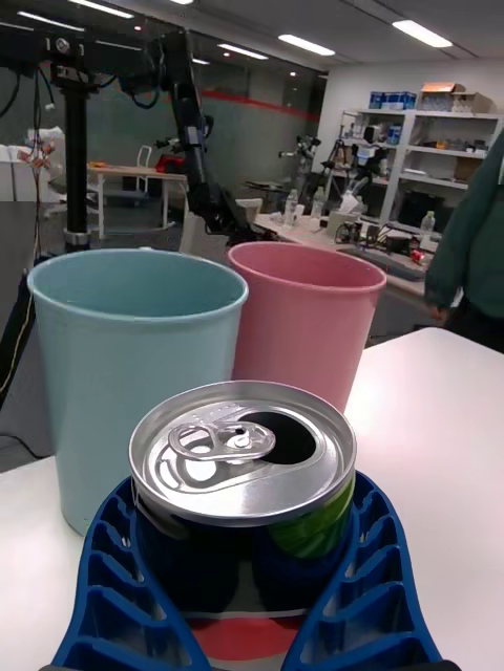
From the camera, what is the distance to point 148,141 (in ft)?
22.216

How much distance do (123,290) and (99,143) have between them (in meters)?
7.109

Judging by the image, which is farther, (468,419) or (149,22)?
(149,22)

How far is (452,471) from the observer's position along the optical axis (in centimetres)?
49.7

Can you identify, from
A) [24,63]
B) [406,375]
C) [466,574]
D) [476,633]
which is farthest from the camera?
[406,375]

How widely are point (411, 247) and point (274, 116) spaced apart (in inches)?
246.13

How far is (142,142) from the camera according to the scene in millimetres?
6731

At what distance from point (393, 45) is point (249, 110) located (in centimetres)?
240.2

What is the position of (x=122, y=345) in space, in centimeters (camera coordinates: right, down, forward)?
(-8.1, 0.5, 26.1)

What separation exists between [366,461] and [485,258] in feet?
2.614

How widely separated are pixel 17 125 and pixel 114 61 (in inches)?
254.37

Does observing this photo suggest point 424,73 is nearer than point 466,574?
No

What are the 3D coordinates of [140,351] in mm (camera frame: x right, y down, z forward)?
(-71, 9, 264)

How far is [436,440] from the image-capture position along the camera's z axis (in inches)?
21.58

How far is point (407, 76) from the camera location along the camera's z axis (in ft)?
21.587

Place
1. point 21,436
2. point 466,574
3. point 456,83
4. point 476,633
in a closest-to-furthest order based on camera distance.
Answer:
point 476,633 → point 466,574 → point 21,436 → point 456,83

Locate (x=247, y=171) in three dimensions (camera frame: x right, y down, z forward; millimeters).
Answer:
(-57, -2994, 7413)

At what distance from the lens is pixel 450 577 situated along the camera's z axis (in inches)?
14.39

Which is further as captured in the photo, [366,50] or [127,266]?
[366,50]

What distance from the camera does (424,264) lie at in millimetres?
1929

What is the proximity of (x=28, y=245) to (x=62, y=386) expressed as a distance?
4441 millimetres

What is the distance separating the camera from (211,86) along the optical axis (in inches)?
266.59

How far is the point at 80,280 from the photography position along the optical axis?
36.0 cm
